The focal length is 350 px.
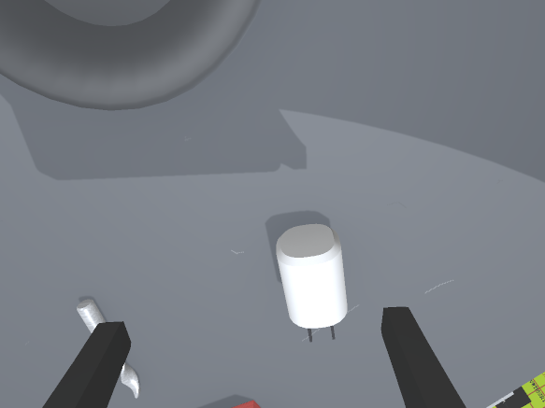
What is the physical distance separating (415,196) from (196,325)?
6.12 inches

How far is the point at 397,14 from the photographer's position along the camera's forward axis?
144mm

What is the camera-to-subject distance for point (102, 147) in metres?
0.174

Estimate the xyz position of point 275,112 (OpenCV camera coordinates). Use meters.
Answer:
(0.001, -0.043, 0.164)

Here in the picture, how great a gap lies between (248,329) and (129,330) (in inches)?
3.08

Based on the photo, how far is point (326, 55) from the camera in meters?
0.152

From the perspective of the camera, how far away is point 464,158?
0.171m

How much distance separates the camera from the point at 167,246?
0.654 ft

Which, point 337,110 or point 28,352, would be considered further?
point 28,352

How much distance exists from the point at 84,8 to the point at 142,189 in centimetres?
8.2

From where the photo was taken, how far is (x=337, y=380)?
0.247 meters

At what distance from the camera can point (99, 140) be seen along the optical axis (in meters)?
0.173

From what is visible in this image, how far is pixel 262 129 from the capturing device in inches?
6.60

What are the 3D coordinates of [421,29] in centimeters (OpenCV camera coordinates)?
(6.2, -7.3, 14.7)

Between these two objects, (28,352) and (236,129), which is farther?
(28,352)

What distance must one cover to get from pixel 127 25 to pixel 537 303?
26.7 cm

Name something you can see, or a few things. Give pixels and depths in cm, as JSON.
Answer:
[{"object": "plug", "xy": [312, 276], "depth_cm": 16.3}]
